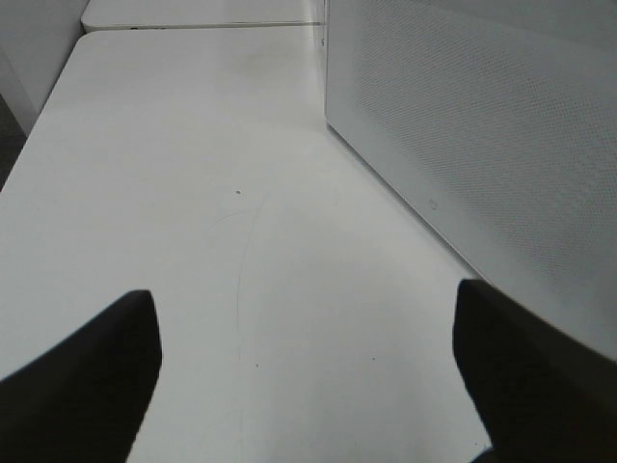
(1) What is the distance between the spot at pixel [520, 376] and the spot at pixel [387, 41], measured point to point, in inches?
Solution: 14
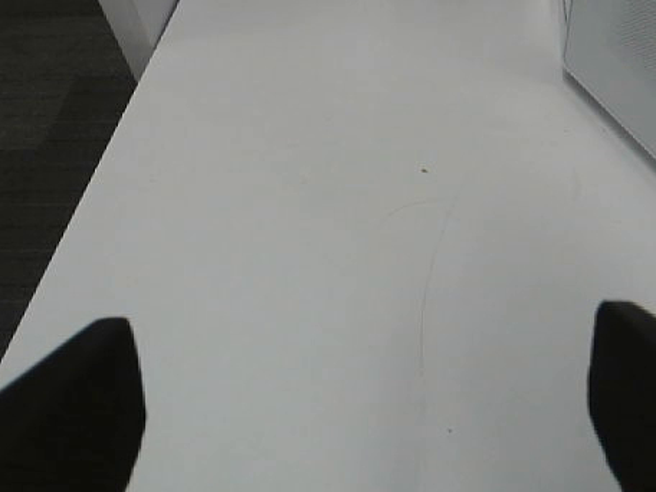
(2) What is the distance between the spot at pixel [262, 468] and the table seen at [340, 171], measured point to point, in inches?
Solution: 8
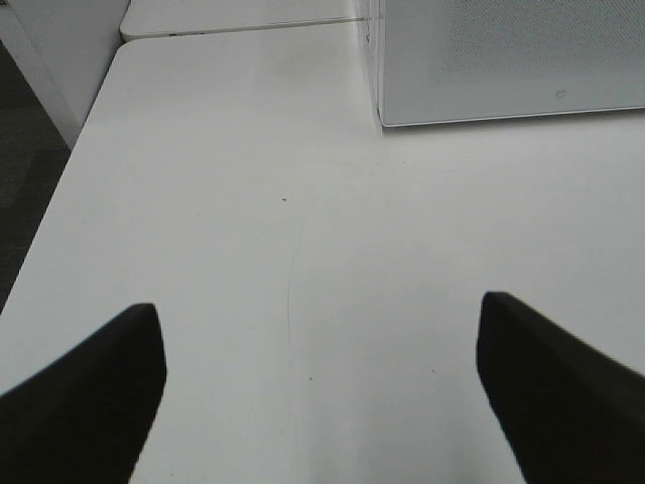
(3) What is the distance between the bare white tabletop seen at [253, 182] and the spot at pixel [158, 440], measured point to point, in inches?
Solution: 10
